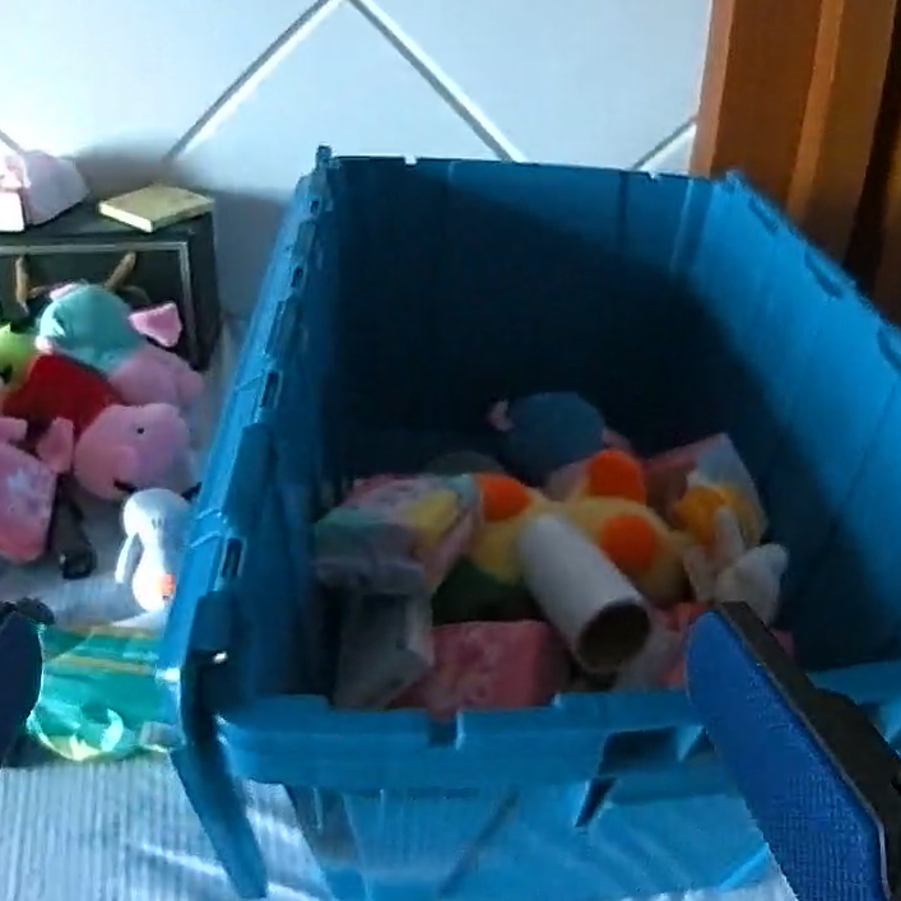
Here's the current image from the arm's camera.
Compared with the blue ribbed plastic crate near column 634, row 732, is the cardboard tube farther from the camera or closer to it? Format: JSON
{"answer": "farther"}
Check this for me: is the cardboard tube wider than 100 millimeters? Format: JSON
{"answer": false}
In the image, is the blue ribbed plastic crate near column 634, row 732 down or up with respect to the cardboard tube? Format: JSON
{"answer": "down"}
